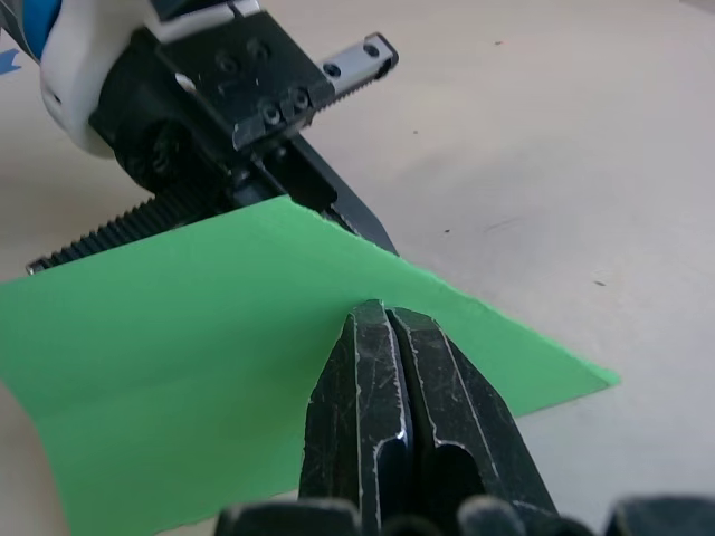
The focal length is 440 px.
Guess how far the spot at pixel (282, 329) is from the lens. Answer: Estimated at 10.2 centimeters.
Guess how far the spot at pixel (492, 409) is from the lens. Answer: Estimated at 6.5 centimeters.
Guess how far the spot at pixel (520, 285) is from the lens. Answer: Estimated at 14.2 centimeters.
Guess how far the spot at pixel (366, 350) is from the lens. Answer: Estimated at 7.3 centimeters.
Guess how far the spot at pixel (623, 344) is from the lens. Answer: Estimated at 12.3 centimeters.
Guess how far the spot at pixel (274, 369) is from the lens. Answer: Estimated at 10.5 centimeters.
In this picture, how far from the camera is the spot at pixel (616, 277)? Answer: I'd estimate 13.9 centimeters.
